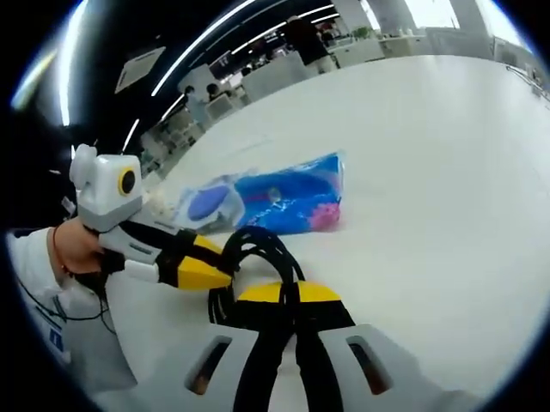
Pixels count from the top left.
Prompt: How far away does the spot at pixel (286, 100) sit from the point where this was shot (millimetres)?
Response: 586 mm

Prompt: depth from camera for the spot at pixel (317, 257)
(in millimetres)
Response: 153 mm

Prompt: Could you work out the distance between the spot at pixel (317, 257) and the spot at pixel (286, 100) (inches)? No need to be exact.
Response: 23 in

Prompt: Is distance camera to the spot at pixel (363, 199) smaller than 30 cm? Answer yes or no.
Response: yes

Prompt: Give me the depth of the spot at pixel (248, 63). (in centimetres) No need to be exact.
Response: 265 cm

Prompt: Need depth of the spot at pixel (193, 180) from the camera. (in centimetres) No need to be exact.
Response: 48 cm

